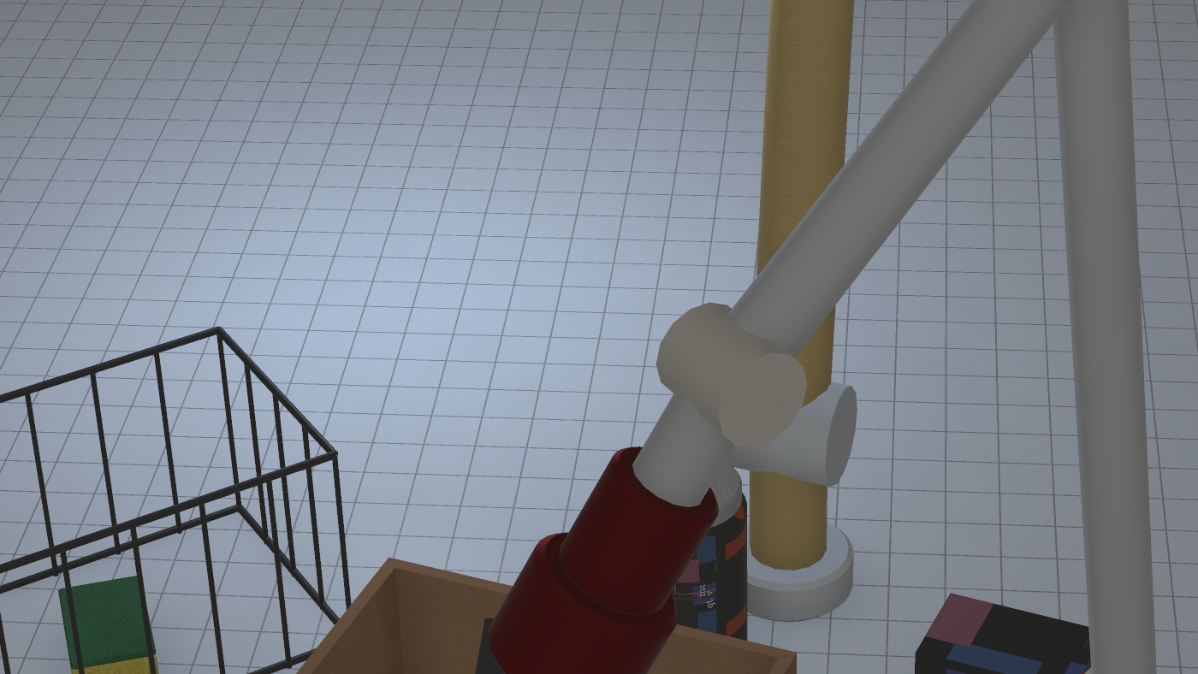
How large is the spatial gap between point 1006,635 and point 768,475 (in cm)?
21.5

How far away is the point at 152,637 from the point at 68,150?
83.4cm

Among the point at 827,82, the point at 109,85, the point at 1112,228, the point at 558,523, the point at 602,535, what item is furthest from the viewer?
the point at 109,85

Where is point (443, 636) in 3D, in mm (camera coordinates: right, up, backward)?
(-108, -209, -2060)

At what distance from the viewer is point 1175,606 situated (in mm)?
2176

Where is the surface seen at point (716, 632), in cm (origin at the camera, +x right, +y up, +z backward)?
(8.3, -20.8, -208.6)

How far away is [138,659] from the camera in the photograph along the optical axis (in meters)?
2.11

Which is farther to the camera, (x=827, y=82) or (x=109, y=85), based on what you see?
(x=109, y=85)

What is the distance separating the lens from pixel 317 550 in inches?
85.60

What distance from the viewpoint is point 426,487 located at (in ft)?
7.66

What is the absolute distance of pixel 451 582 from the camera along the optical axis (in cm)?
203.0

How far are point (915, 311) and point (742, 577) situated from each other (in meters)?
0.52

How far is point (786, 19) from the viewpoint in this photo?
1985 mm

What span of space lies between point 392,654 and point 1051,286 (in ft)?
2.55

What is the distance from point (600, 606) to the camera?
1.51 m

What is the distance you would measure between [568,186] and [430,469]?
468 millimetres

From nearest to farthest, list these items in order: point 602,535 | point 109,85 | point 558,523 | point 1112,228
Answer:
point 602,535
point 1112,228
point 558,523
point 109,85

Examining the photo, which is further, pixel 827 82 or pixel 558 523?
pixel 558 523

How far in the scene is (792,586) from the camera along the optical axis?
215.6 cm

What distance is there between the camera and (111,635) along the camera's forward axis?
83.52 inches

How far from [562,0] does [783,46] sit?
1.10 m

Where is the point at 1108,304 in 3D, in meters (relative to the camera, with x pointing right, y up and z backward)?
(0.287, 0.019, -1.667)

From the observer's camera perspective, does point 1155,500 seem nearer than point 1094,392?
No
